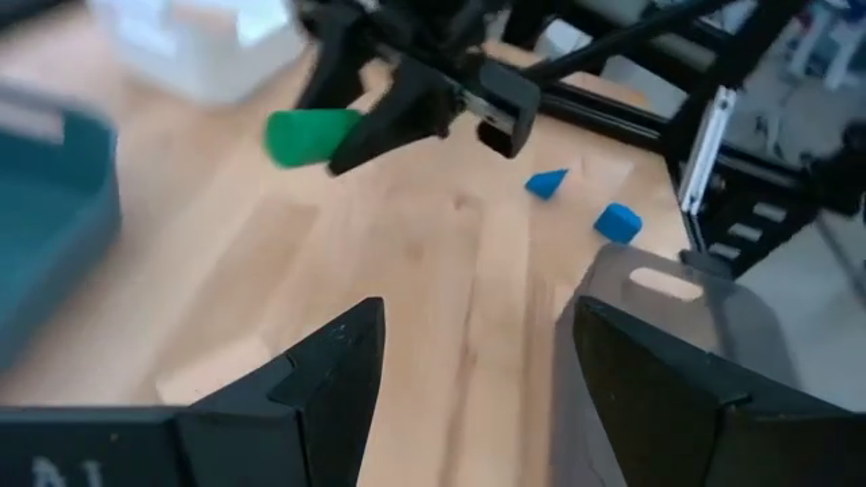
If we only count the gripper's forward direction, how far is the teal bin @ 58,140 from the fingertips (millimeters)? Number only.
194

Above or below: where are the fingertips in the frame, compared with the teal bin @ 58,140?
Below

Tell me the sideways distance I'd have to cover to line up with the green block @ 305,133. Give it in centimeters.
left: 7.8

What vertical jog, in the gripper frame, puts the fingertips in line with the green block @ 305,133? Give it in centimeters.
up: 3.4

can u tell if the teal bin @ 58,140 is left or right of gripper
left

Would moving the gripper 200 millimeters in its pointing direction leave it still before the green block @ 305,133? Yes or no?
No

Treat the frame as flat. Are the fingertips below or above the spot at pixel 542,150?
Below

